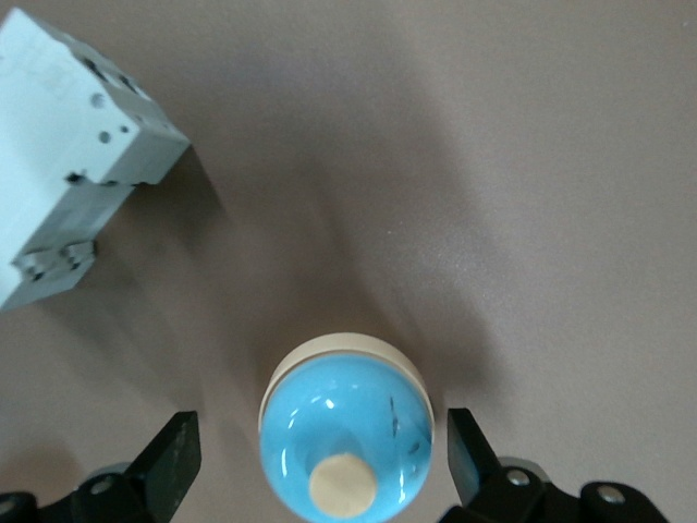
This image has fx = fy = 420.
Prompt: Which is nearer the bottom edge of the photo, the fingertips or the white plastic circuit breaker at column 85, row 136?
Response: the fingertips

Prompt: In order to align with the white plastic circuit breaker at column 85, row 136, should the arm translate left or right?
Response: left

